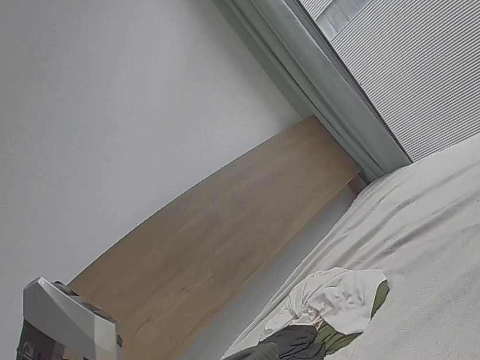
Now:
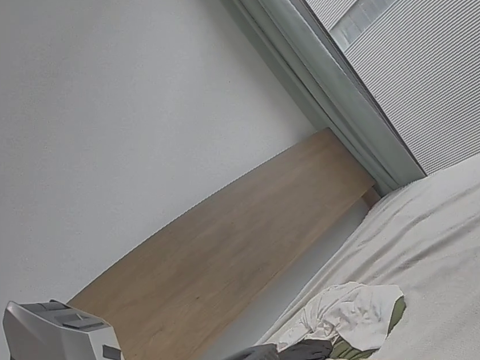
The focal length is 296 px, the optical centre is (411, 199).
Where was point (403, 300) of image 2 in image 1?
[386, 284]
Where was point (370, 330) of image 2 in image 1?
[353, 314]
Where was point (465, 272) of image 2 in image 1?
[447, 255]
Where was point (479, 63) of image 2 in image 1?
[464, 49]
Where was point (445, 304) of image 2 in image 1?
[428, 286]
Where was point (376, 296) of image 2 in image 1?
[360, 280]
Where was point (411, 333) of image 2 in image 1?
[393, 315]
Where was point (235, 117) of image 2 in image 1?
[219, 105]
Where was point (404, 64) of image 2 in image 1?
[389, 51]
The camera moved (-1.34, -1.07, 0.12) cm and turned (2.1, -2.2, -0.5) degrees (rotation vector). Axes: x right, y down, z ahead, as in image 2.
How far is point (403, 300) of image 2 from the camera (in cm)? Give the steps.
Match in image 1: (386, 284)
Lens distortion: small
Without the rotation = (386, 284) rotated by (-2.1, 2.2, 0.5) degrees = (396, 295)
Parallax in x = 396 - 403 = -7 px, too small to triangulate
Depth by eye: about 58.0 cm
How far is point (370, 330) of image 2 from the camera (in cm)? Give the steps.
Match in image 1: (353, 314)
Lens distortion: too large to triangulate
Depth by eye: about 54.2 cm
